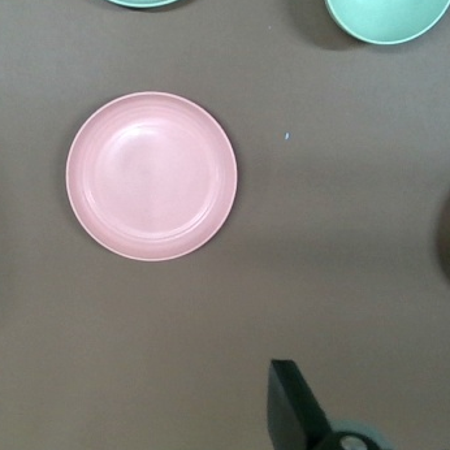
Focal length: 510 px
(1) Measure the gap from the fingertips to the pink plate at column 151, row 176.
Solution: Around 45.0 cm
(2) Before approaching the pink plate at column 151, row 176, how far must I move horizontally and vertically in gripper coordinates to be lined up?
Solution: Right by 0.8 cm, up by 4.8 cm
